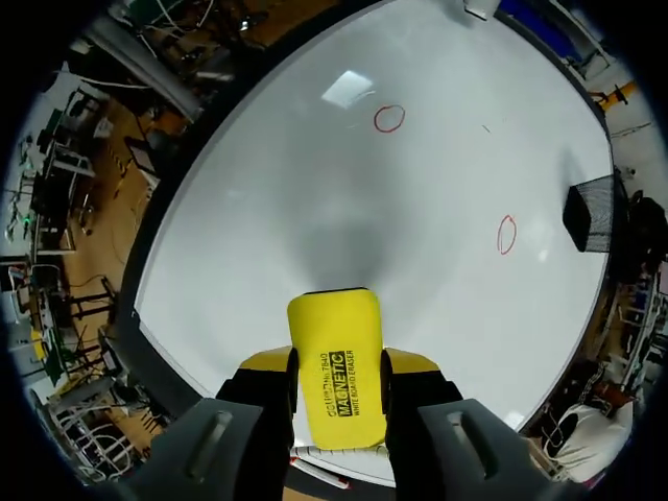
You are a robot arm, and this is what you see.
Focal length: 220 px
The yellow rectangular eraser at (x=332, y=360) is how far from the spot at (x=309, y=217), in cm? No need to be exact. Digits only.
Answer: 12
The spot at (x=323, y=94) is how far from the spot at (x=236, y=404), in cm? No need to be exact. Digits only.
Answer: 25
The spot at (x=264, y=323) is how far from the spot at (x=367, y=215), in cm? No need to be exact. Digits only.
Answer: 13
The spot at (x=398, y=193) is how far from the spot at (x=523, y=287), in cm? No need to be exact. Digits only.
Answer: 17
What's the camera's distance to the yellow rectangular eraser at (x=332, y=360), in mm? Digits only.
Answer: 98
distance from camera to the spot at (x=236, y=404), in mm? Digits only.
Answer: 53
